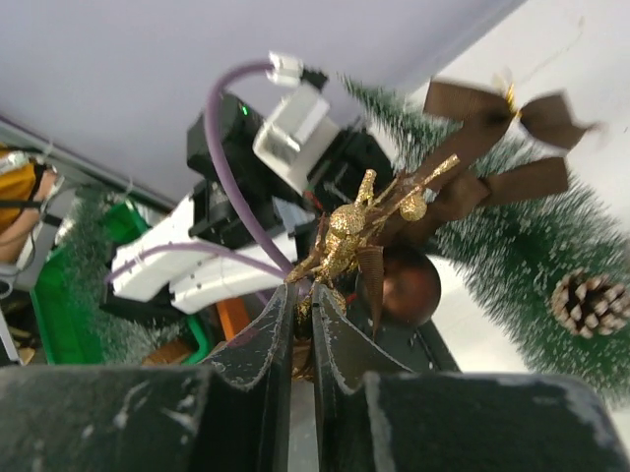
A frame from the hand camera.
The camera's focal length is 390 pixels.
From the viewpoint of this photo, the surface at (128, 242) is 71.3 cm away.
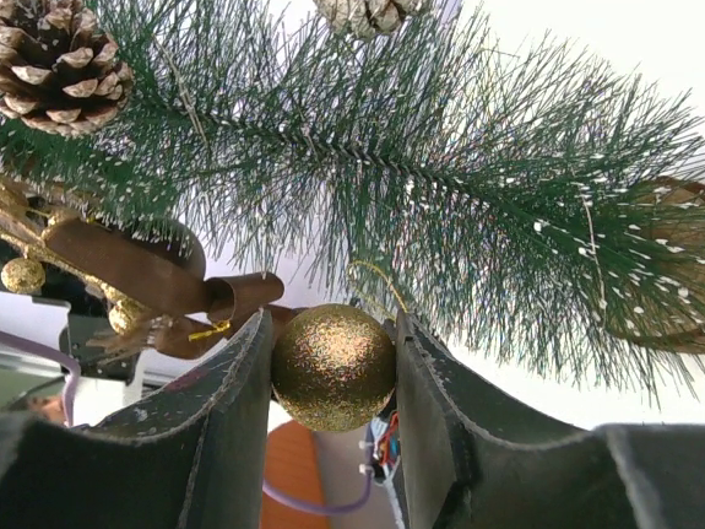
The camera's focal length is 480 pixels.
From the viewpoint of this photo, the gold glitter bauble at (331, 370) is 12.4 cm away.
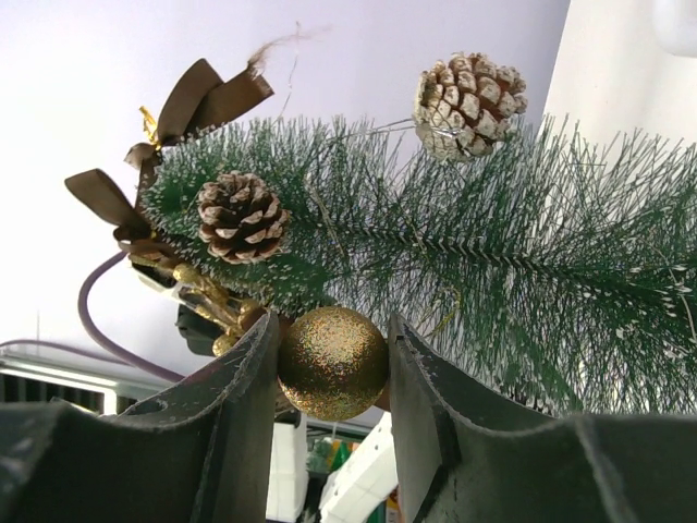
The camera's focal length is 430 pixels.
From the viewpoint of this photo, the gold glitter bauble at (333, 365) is 12.1 cm away.
